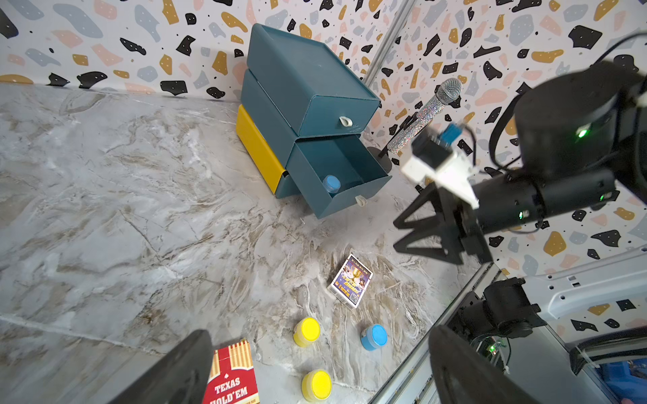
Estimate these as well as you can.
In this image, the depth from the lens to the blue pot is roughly 37.1 cm.
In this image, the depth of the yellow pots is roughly 32.8 cm.
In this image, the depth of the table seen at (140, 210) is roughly 35.5 cm.
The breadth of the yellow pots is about 4.4 cm.
